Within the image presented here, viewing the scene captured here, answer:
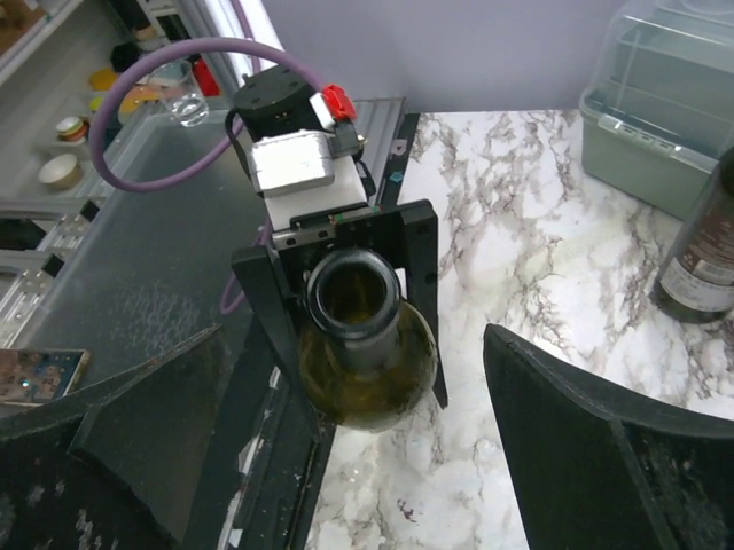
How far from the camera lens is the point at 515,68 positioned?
674 mm

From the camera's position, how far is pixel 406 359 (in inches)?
8.20

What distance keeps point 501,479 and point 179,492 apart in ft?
1.265

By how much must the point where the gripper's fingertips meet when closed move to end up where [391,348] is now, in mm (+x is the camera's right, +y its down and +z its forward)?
(14, 8, 27)

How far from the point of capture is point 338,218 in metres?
0.268

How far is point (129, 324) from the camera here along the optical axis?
24.93 inches

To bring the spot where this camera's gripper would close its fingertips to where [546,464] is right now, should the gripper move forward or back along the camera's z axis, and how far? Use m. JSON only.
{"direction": "back", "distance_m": 0.054}

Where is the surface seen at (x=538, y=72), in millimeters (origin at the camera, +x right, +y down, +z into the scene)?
(253, -310, 673)

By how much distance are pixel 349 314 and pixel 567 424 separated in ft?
0.270

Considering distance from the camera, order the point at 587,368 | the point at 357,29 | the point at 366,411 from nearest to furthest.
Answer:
the point at 366,411
the point at 587,368
the point at 357,29

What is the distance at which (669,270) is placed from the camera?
0.435m

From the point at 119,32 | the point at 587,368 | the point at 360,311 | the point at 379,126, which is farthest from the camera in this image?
the point at 119,32

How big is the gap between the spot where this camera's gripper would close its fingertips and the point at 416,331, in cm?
7.7

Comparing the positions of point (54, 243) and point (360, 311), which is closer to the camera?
point (360, 311)

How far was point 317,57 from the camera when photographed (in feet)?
2.420

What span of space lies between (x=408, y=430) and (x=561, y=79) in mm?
561

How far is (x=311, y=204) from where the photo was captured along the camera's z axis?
0.269 m

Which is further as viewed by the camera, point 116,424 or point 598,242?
point 598,242

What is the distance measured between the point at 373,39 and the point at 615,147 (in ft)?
1.293

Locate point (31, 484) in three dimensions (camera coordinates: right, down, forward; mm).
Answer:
(-49, 30, 64)

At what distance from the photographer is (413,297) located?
0.920ft

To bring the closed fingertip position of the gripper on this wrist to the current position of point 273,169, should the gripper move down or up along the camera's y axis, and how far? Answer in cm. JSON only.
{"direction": "up", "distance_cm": 7.4}

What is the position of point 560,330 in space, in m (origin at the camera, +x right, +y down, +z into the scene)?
(0.208, 0.057, 0.492)

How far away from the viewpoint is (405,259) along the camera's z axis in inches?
11.54

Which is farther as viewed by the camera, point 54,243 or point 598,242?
point 54,243

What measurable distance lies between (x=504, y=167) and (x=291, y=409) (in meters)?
0.434

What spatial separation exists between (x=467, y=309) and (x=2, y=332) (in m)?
0.688
